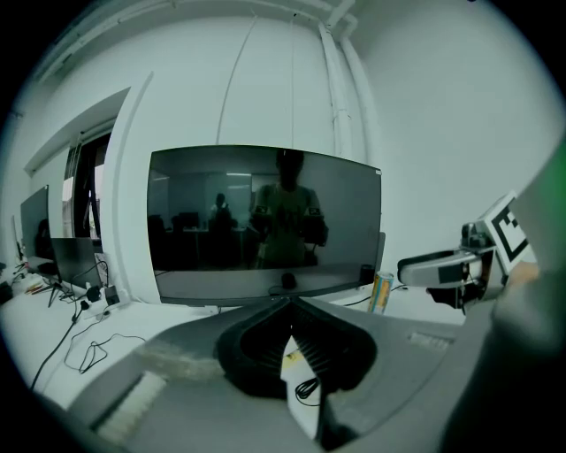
is the spot at pixel 261,175 closer than 15 in to the camera

yes

is the spot at pixel 226,301 closer than 14 in to the camera

yes

is the spot at pixel 190,211 closer than 6 in to the camera

no

is the spot at pixel 313,150 closer than 10 in to the camera

no

is the spot at pixel 201,137 closer than 37 in to the camera

yes

is the spot at pixel 333,211 closer than 20 in to the camera

yes

the depth at the spot at pixel 389,145? Tell me briefly.

Approximately 22.8 in.

